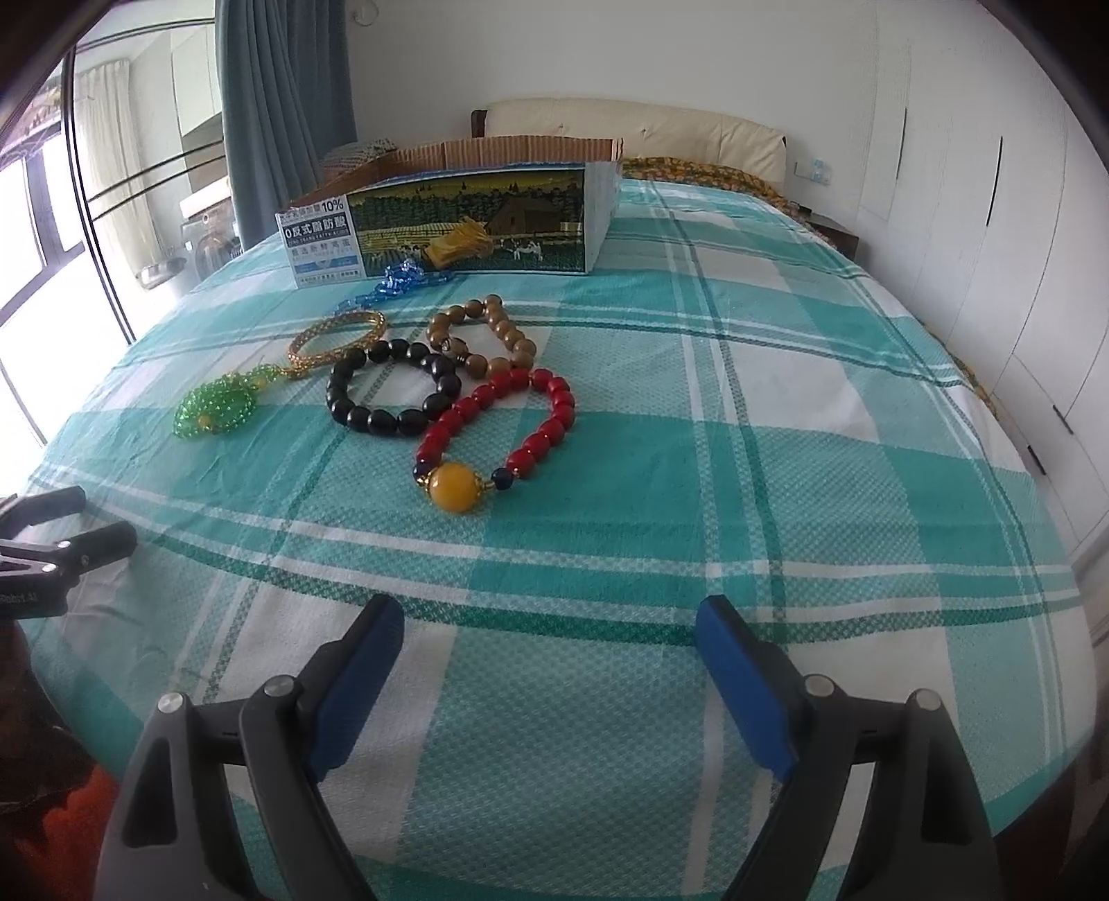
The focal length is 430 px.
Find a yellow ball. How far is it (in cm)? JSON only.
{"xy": [452, 486], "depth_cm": 13.8}
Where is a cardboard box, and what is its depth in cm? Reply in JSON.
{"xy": [525, 202], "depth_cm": 24.4}
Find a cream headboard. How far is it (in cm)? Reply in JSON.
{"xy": [652, 129], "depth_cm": 160.1}
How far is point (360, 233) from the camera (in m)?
0.275
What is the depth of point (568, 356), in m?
0.208
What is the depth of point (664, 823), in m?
0.078
